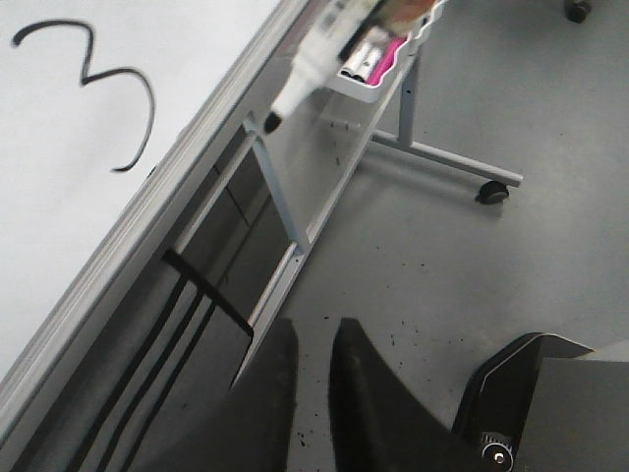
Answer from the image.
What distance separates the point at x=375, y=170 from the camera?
around 124.1 cm
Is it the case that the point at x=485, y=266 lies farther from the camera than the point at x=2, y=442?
yes
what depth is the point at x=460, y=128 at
around 126.4 cm
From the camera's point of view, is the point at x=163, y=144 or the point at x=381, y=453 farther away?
the point at x=163, y=144
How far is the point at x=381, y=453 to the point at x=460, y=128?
around 128.1 cm
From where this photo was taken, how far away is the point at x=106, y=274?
around 29.9 cm
